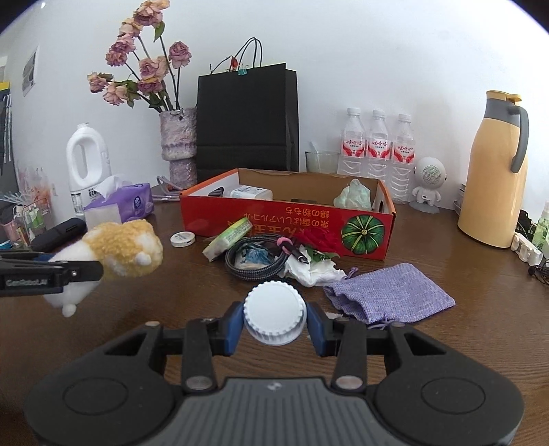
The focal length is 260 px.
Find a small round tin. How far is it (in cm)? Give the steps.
Pixel: (183, 238)
Edges: (170, 241), (195, 236)
Span in pixels = √((195 − 170)² + (241 − 236)²) = 25 px
Actual span ≈ 4.1 cm
Depth = focal length × actual span ÷ span in pixels = 260 × 4.1 ÷ 25 = 42.6 cm
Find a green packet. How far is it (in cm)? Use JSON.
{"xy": [228, 236], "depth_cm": 32.0}
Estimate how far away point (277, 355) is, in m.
0.20
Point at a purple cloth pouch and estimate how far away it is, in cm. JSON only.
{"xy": [391, 291], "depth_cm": 25.6}
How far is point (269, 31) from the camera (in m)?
0.51
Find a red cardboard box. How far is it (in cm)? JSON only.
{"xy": [275, 219], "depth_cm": 34.9}
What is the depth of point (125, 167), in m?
0.86
